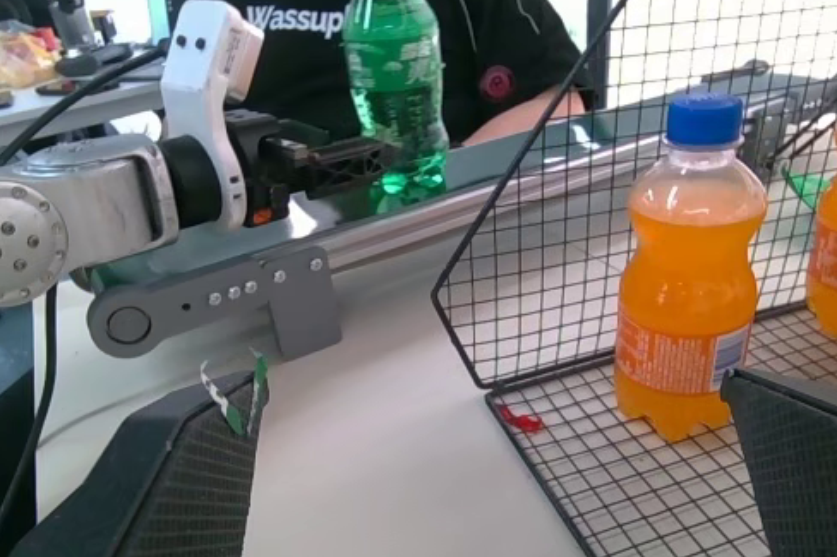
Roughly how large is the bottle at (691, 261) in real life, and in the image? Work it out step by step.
True size ≈ 15.9 cm
Opposite edges: (674, 440), (707, 95)
Size in the image = √((707 - 674)² + (440 - 95)²) = 347 px
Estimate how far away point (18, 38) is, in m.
1.361
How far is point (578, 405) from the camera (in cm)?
36.5
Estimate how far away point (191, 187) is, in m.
0.363
